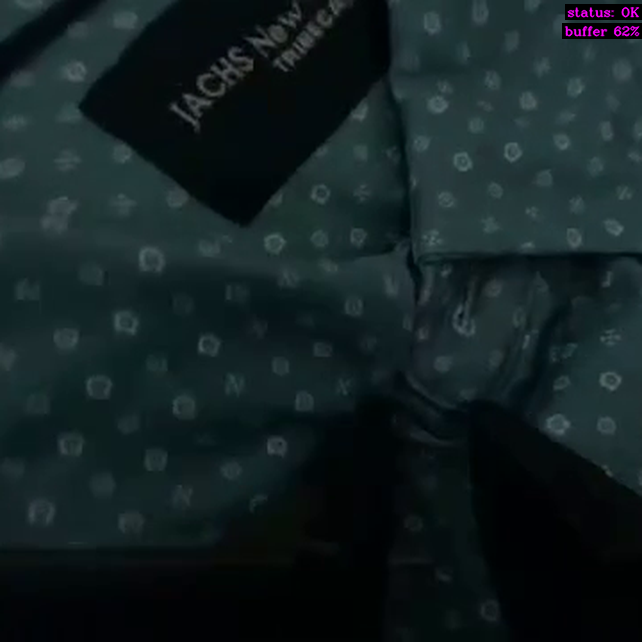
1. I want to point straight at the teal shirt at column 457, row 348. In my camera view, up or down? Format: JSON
{"value": "up"}
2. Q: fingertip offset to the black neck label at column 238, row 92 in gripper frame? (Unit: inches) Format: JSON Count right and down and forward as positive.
{"right_in": -1, "down_in": -2, "forward_in": 0}
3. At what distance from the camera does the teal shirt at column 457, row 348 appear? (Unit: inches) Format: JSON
{"value_in": 4}
